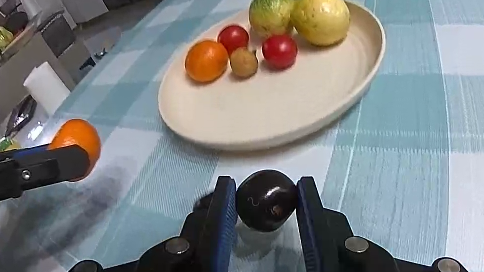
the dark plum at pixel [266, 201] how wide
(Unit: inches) 1.0
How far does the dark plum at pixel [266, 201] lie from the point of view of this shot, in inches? 4.6
